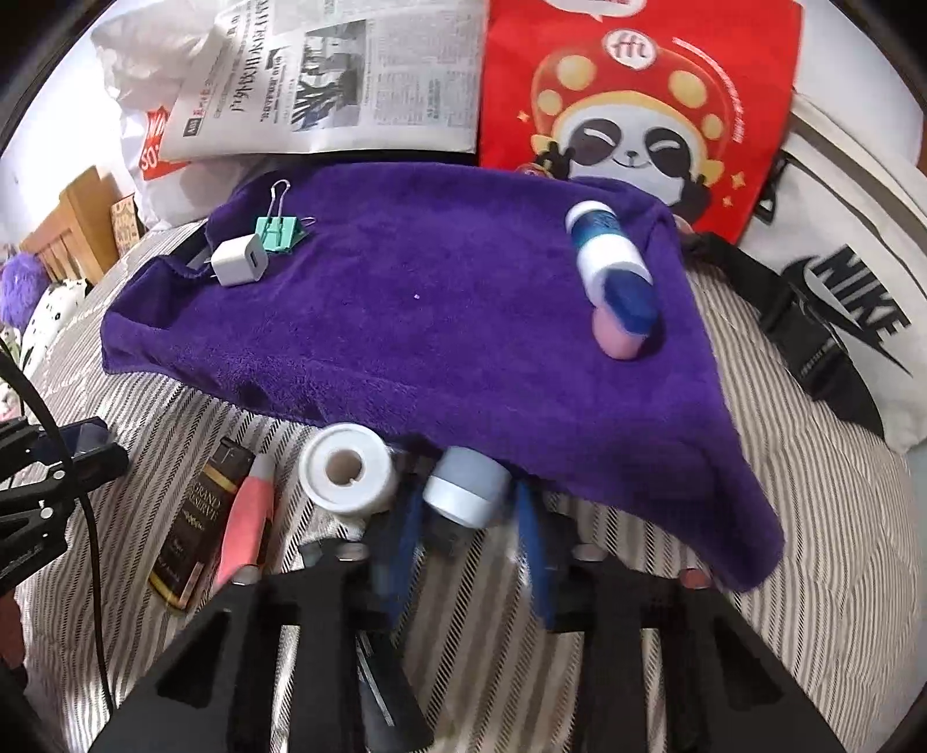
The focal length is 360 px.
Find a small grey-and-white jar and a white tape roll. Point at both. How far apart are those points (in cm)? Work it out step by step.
Small grey-and-white jar: pixel (466, 484), depth: about 10.7 cm
White tape roll: pixel (347, 470), depth: about 10.4 cm
Difference across the image: about 3.7 cm
Depth difference = 10.7 - 10.4 = 0.3 cm
Total distance = sqrt(difference across the image^2 + depth difference^2) = sqrt(3.7^2 + 0.3^2) = 3.7 cm
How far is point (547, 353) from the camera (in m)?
0.162
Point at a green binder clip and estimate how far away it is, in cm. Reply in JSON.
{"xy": [281, 232], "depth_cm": 20.6}
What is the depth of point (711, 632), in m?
0.046
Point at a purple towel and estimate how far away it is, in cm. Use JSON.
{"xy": [434, 325], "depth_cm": 17.1}
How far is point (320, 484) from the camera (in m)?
0.096
